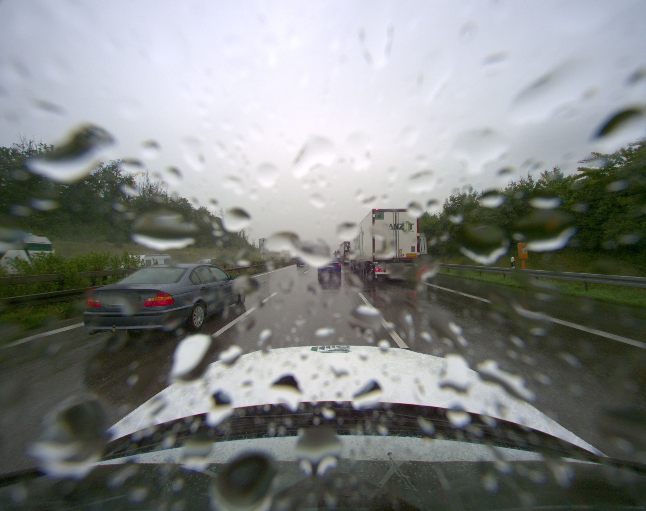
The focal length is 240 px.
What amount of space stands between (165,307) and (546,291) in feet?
41.6

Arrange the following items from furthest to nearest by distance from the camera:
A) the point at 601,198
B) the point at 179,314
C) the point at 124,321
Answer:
the point at 601,198 > the point at 179,314 > the point at 124,321

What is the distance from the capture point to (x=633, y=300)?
7001 millimetres

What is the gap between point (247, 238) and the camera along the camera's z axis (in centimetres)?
3050

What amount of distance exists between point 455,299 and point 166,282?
1031 inches

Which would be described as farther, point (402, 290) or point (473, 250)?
point (402, 290)

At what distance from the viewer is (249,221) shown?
3034 centimetres

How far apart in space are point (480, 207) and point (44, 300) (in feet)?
92.0

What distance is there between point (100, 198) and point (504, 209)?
87.6 meters

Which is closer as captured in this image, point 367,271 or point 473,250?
point 367,271

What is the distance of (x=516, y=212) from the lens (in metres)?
19.3

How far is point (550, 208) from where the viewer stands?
13.9 metres

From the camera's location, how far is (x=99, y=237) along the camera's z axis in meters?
43.9

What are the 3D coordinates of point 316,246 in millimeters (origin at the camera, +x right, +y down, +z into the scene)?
(-756, -508, 17156)

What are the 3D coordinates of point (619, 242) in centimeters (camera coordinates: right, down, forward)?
(1323, -50, 1096)

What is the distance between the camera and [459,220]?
24.4 metres

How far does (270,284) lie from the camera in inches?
1228

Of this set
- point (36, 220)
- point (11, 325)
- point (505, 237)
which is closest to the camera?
point (11, 325)

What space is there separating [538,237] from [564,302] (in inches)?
319

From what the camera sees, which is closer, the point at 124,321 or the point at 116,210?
the point at 124,321

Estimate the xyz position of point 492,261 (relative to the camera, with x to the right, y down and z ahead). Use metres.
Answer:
(13.05, 0.59, 19.11)

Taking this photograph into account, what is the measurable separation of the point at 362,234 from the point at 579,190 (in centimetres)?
1237

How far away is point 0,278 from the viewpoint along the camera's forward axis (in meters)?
5.75
